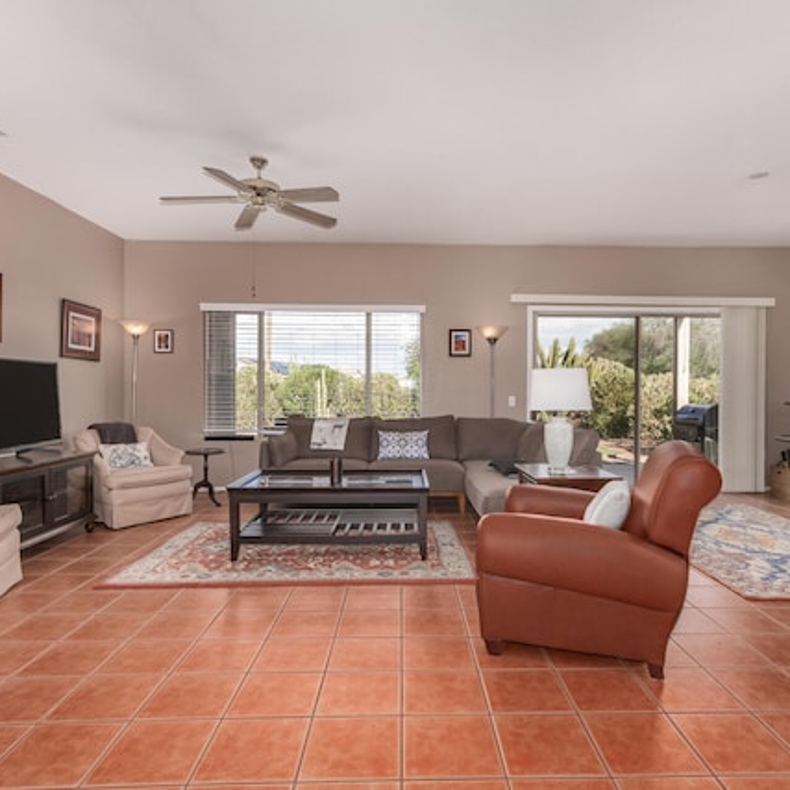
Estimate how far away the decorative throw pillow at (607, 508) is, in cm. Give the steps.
Opposite edges: (616, 480), (616, 530)
Actual size ≈ 22.4 cm
Size in pixels = 530 − 480 = 50 px
Focal length ≈ 560 px
Depth = focal length × actual size / size in pixels = 560 × 22.4 / 50 = 250.9 cm
